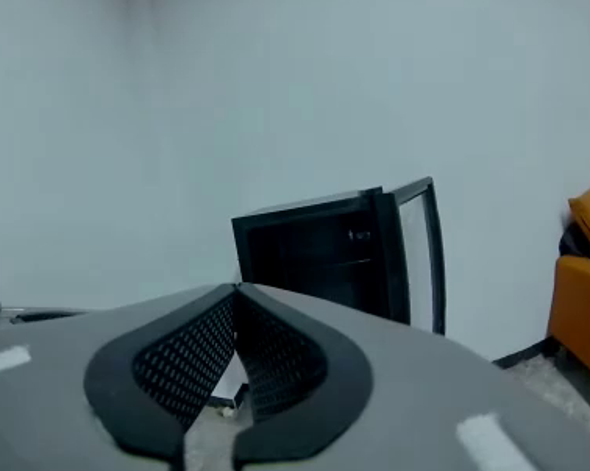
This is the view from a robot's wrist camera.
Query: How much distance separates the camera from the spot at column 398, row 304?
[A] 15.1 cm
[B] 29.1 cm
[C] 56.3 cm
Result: [C] 56.3 cm
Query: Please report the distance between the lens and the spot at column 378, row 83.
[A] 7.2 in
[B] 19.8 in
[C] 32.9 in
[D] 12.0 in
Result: [C] 32.9 in
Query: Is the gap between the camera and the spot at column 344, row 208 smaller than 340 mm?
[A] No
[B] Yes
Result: [A] No
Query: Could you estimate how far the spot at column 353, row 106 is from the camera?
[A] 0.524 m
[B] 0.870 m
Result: [B] 0.870 m
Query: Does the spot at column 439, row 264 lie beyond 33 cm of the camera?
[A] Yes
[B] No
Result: [A] Yes
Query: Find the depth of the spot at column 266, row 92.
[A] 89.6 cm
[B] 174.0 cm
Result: [A] 89.6 cm
